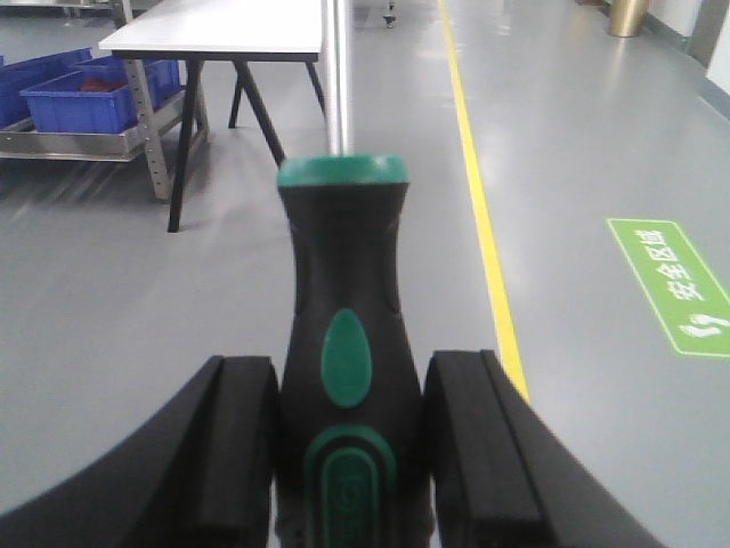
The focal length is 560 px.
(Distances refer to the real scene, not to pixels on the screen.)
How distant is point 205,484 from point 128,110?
220.5 cm

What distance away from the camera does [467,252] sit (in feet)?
6.620

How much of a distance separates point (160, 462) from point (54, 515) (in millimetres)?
14

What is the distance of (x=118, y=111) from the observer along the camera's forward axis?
200.3 cm

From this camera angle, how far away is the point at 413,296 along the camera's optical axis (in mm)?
1820

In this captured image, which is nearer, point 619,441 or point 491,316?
point 619,441

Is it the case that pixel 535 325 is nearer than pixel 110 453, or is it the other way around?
pixel 110 453

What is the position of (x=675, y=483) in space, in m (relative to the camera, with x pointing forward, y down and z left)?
(1.289, 0.534, -0.732)

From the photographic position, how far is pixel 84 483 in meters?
0.071

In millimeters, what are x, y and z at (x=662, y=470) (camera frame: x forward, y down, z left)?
(1316, 516, -715)

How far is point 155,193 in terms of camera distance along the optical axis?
2285mm

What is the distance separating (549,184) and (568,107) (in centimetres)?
98.4

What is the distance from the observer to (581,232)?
7.014 ft

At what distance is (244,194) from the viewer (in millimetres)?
2378

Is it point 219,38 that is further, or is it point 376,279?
point 219,38

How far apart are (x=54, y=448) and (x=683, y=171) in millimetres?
2637

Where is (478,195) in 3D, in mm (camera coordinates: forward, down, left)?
(2364, -222, -525)

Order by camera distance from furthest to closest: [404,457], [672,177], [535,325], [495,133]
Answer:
[495,133]
[672,177]
[535,325]
[404,457]

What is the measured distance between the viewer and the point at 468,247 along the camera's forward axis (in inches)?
80.81

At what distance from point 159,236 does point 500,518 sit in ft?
7.153

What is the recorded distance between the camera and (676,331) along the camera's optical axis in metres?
1.694

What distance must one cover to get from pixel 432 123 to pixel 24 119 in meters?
1.883

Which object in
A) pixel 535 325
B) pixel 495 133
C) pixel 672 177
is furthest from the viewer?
pixel 495 133
